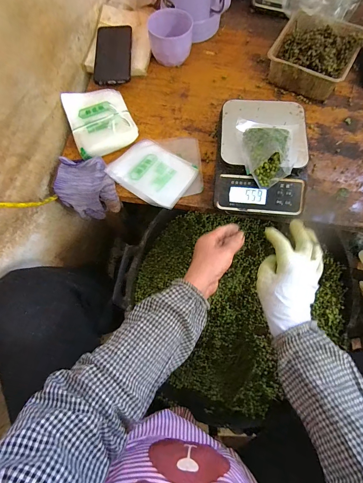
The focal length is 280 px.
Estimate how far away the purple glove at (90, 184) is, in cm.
52.5
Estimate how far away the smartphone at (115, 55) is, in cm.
59.3
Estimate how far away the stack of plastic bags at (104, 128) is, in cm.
52.6
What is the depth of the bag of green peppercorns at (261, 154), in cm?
44.2
